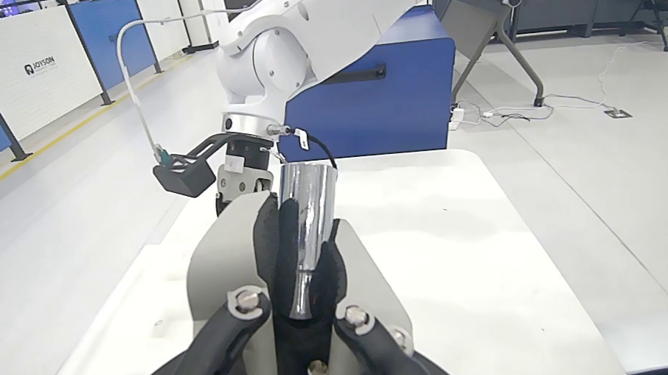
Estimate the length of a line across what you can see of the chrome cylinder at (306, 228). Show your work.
Real span ≈ 5.4 cm
Opposite edges: (302, 318), (309, 162)
Span in pixels = sqrt((309 - 302)^2 + (318 - 162)^2) = 156 px
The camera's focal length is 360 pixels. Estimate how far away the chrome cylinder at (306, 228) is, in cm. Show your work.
Depth = focal length * real span / span in pixels = 360 * 5.4 / 156 = 12.5 cm
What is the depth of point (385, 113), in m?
0.77
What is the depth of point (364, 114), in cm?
78.2
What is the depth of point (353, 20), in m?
0.38
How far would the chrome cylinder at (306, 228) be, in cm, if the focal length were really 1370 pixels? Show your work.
Depth = focal length * real span / span in pixels = 1370 * 5.4 / 156 = 47.4 cm
